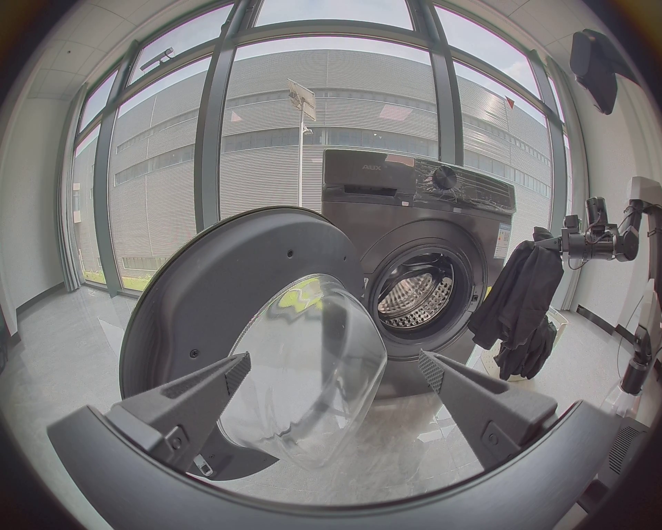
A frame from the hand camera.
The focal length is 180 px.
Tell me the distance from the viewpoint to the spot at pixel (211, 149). ~85.1 cm.
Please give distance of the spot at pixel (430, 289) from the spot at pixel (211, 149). ~134.4 cm.
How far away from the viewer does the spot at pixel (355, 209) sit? ~40.0 cm.
